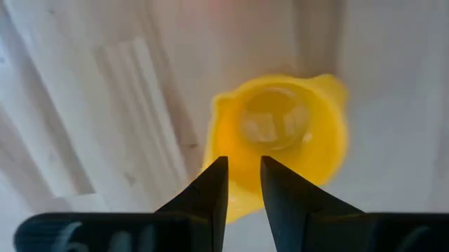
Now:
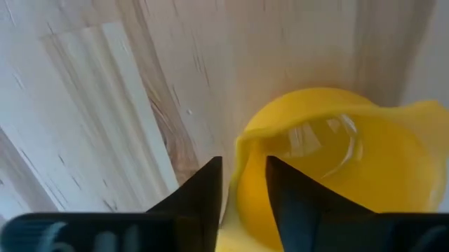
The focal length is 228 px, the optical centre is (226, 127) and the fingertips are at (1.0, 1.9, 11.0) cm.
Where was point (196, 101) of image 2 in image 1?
[193, 92]
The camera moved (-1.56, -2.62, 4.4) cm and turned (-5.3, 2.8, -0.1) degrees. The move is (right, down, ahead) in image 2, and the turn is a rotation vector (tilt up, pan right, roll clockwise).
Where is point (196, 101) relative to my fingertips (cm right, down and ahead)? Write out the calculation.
Match in image 1: (193, 92)
Lens distortion: small
Without the rotation = (193, 92) rotated by (5.3, -2.8, 0.1) degrees = (181, 70)
Parallax in y = 70 - 101 = -31 px
Pixels from centre = 70 - 127 = -57 px
Depth = (focal length · move down - pixels from centre · move ahead) / parallax = (228 · (-2.62) - (-57) · 4.4) / (-31) = (-597.36 - (-250.8)) / (-31) = -346.56 / (-31) = 11.2 cm
Right of the camera = (x - centre x) · depth / focal length = (196 - 226) · 11.2 / 228 = -1.5 cm
Down from the camera = (y - centre y) · depth / focal length = (101 - 127) · 11.2 / 228 = -1.3 cm
Offset = (right, down, depth) - fingertips = (-1.5, -1.3, 11.2) - (1.0, 1.9, 11.0) = (-2.5, -3.2, 0.2) cm
Would closing now pinch that exact spot? no
